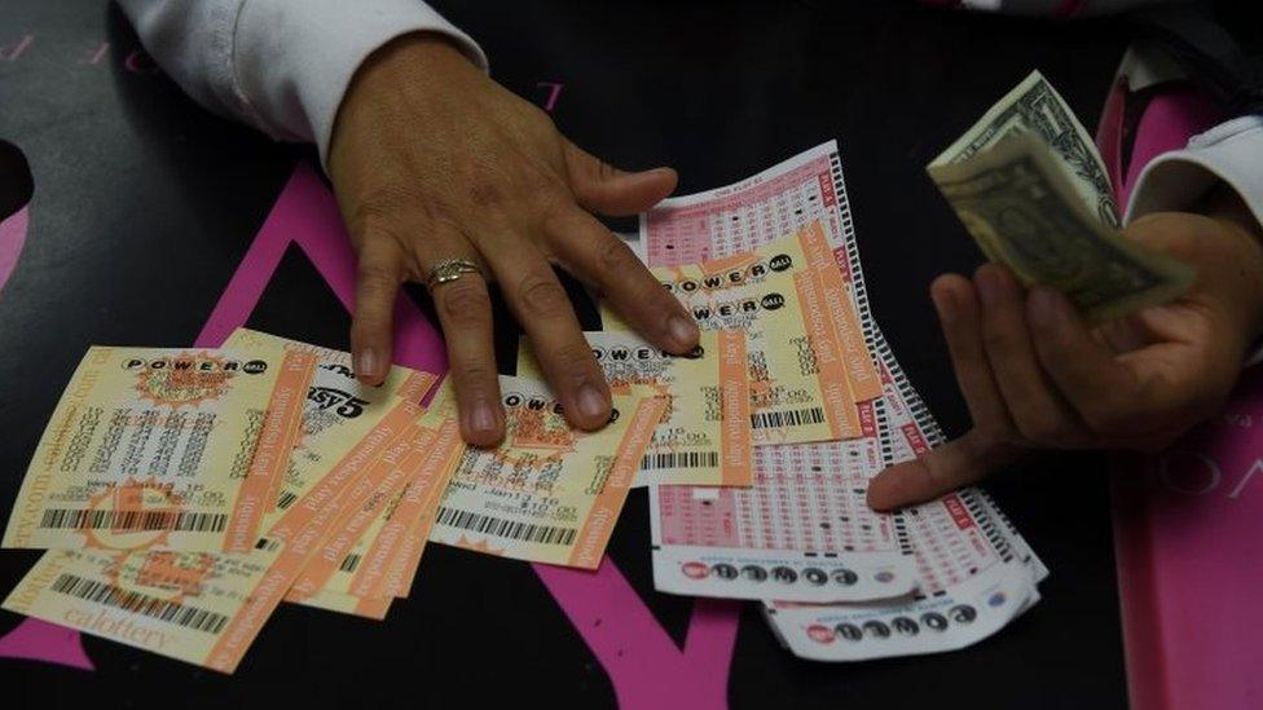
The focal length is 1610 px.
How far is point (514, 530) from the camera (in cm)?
65.0
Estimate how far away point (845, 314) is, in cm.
72.0
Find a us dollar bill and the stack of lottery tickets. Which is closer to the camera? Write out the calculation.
Us dollar bill: pixel (1051, 206), depth ≈ 54.7 cm
Stack of lottery tickets: pixel (819, 437), depth ≈ 67.5 cm
Comparison: 54.7 < 67.5
Closer to the camera: us dollar bill
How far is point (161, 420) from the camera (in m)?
0.677
